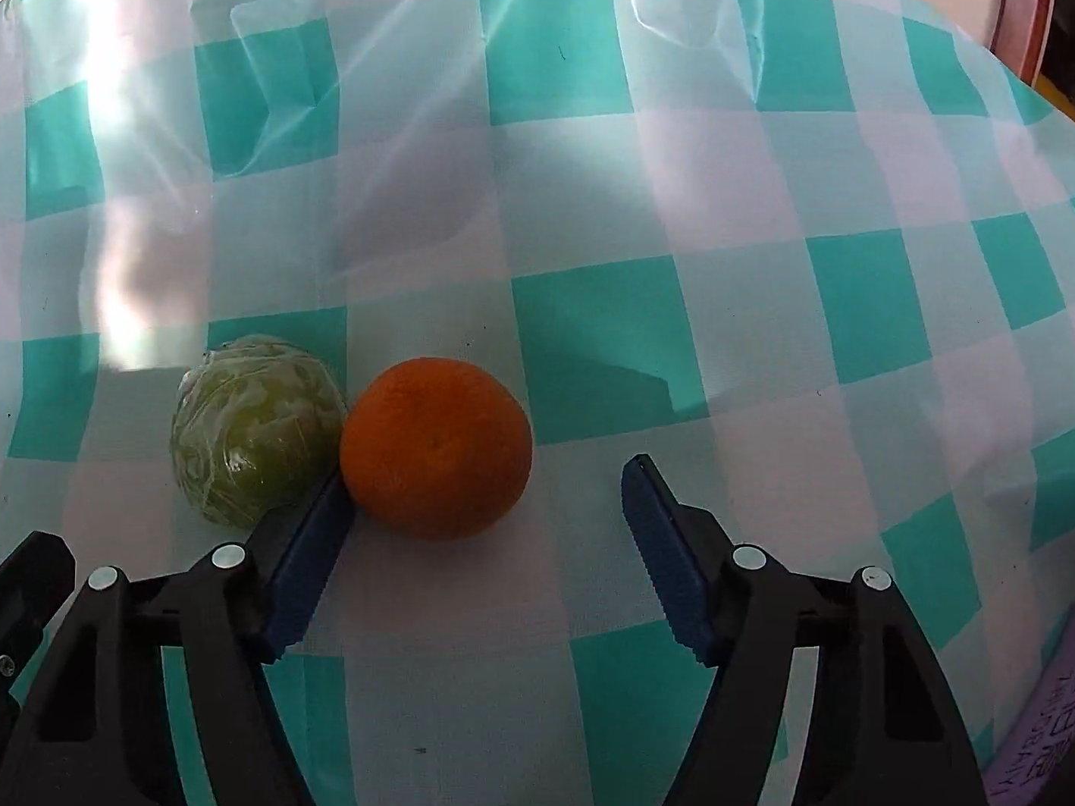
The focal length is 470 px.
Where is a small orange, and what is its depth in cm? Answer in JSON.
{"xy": [438, 444], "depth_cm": 9.6}
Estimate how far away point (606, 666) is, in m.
0.094
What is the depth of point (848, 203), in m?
0.141
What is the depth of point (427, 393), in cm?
9.9
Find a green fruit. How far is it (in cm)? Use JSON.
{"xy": [257, 424], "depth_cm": 10.1}
